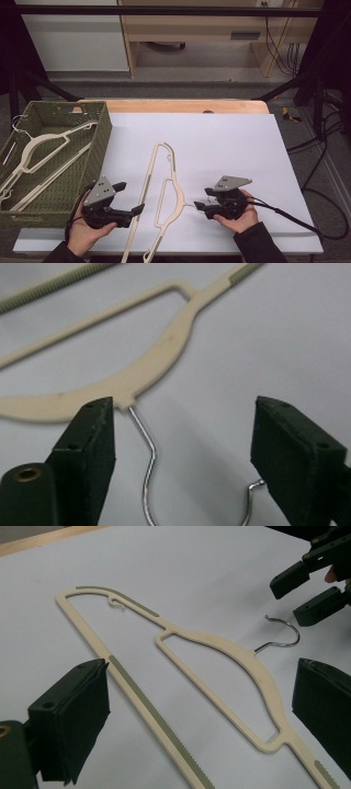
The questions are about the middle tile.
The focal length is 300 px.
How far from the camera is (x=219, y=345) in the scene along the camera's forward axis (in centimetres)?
17.8

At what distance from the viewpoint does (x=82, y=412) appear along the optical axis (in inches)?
3.49

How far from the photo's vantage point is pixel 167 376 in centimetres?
16.7

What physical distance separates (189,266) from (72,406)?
13.6cm

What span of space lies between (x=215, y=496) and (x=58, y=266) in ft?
0.683

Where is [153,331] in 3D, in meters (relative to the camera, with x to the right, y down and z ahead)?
(-0.014, -0.039, 0.187)

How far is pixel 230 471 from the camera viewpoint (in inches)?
5.36

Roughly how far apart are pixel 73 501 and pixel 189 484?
0.074 metres

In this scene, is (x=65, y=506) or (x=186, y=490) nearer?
(x=65, y=506)

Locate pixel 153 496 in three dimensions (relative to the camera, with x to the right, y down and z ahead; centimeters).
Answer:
(-1.0, 4.5, 13.2)

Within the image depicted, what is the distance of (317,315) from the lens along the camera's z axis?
18.6 cm

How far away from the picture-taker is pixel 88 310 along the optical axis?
20.1 centimetres

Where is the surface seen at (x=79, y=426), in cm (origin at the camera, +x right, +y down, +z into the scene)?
(-2.6, 0.9, 8.0)

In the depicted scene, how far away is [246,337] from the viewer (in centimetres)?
18.0

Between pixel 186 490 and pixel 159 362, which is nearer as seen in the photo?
pixel 186 490

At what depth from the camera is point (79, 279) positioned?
0.218 m

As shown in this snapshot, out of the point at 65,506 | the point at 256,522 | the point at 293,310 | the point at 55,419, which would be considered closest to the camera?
the point at 65,506

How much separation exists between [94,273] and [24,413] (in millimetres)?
123

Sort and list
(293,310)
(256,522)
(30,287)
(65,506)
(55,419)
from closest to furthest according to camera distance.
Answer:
(65,506), (256,522), (55,419), (293,310), (30,287)

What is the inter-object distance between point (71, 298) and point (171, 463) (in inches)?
5.59

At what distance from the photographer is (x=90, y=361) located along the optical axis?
17.7 cm

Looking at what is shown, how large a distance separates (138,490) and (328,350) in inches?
5.04

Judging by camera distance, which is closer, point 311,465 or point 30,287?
point 311,465
